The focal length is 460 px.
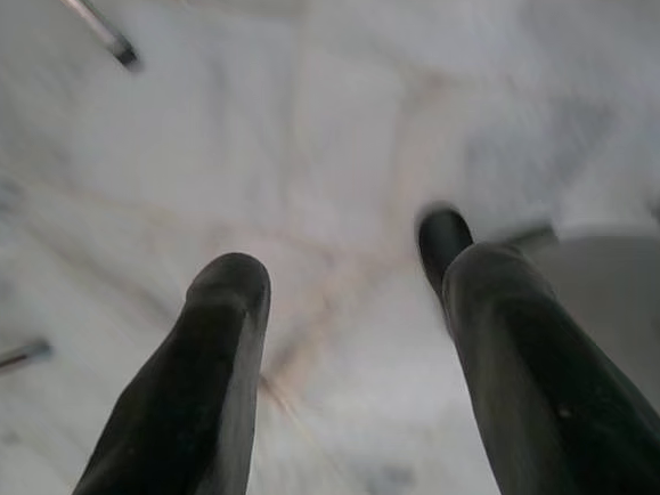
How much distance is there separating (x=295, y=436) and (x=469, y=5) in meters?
0.612

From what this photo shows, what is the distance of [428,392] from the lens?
614mm

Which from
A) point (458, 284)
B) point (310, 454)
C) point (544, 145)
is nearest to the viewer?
point (458, 284)

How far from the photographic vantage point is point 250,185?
62.4 centimetres

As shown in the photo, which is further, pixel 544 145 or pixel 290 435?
pixel 290 435

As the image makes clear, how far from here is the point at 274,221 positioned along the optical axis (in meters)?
0.624

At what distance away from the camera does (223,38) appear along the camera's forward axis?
1.994ft

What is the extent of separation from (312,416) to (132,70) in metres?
0.546

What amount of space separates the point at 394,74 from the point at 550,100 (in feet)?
0.619

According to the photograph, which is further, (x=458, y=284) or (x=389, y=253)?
(x=389, y=253)

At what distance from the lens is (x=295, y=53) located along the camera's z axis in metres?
0.596

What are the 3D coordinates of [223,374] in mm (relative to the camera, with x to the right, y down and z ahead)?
(-16, 19, 67)

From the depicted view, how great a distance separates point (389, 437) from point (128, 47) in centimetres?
63.9

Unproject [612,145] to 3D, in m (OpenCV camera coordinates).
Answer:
(0.339, -0.122, 0.553)

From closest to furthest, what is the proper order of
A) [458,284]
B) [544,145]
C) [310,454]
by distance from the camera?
[458,284] < [544,145] < [310,454]

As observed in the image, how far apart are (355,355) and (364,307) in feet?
0.224

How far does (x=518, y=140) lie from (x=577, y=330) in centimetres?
54.8

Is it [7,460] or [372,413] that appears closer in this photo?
[372,413]

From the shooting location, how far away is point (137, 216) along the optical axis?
65.8 centimetres

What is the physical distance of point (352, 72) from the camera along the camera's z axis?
1.925ft

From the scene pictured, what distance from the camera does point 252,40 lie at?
603mm

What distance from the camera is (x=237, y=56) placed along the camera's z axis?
1.995 feet

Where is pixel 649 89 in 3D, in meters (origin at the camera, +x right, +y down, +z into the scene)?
(0.373, -0.184, 0.541)
